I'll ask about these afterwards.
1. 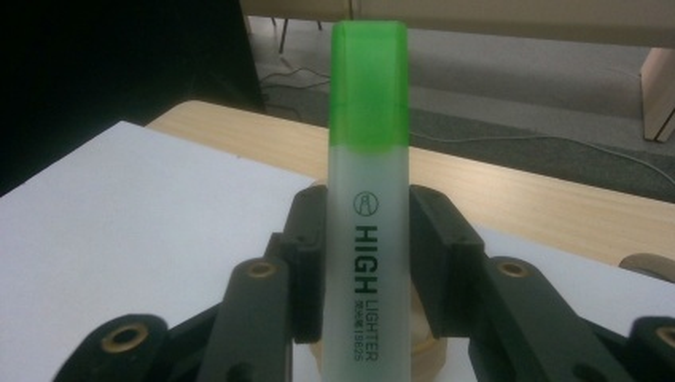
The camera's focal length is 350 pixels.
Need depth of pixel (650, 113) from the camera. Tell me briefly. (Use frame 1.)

Pixel (650, 113) has a depth from the camera of 1.310 m.

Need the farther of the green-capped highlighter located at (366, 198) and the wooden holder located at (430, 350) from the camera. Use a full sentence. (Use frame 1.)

Of the green-capped highlighter located at (366, 198) and the wooden holder located at (430, 350), the more distant from the viewpoint is the wooden holder.

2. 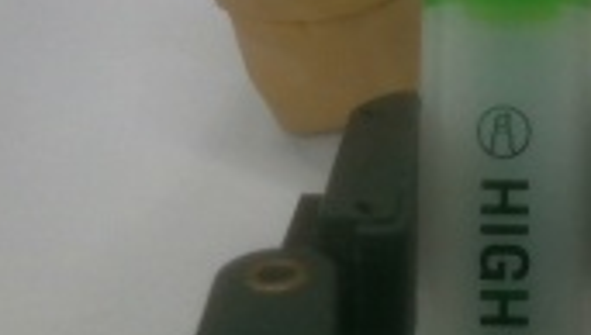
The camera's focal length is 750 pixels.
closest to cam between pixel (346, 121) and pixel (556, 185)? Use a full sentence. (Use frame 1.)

Comparing pixel (346, 121) with pixel (556, 185), the nearer to the camera is pixel (346, 121).

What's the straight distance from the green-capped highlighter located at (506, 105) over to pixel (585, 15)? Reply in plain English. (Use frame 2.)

Straight-line distance, the green-capped highlighter located at (506, 105) to pixel (585, 15): 0.015 m.

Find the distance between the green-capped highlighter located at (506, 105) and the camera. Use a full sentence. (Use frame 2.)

The camera sees the green-capped highlighter located at (506, 105) at a depth of 0.086 m.

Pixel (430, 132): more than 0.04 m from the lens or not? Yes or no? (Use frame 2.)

yes

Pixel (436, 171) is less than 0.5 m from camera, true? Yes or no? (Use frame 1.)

yes

